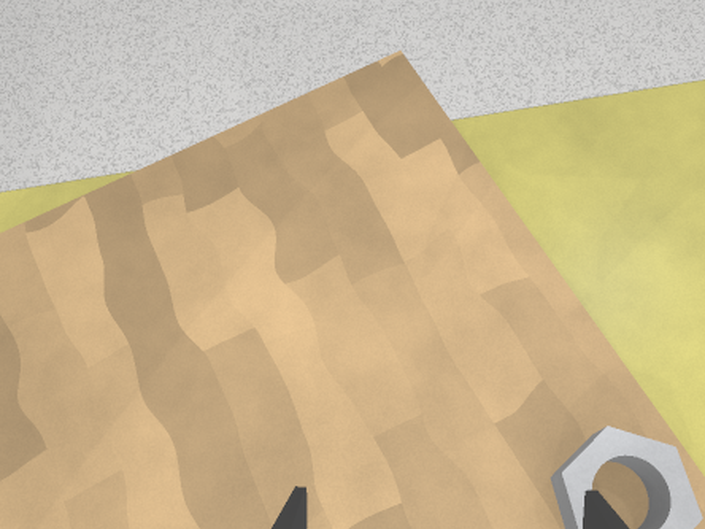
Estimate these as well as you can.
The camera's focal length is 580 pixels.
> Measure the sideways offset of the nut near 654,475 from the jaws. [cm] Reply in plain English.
The sideways correction needed to align the end effector with the nut near 654,475 is 7.3 cm right.
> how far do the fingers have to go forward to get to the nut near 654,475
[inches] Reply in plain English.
The fingertips would draw level with the nut near 654,475 after a forward move of 2.2 in.
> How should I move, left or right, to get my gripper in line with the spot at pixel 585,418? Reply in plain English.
Aligning the TCP with the spot at pixel 585,418 requires a shift to the right.
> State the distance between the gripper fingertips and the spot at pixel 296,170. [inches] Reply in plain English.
Measured from the fingertips, the spot at pixel 296,170 is 6.8 in away.
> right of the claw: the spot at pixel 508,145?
yes
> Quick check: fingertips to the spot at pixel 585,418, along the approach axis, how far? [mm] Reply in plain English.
The forward distance from the fingertips along the approach axis to the spot at pixel 585,418 is 80 mm.
